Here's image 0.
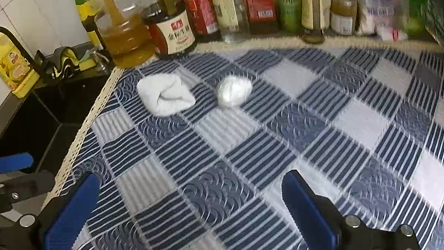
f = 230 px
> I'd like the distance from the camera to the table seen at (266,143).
Around 29.4 centimetres.
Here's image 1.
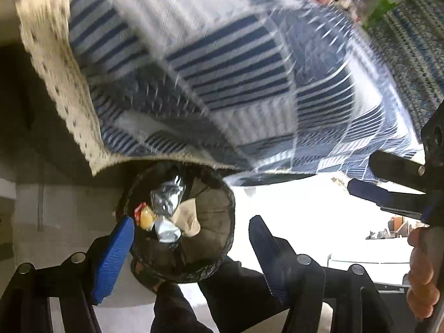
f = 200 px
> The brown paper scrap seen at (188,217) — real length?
Around 8.3 centimetres.
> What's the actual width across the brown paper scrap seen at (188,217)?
Around 5.9 centimetres.
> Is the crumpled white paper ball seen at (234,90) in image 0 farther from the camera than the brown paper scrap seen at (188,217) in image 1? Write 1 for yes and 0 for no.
0
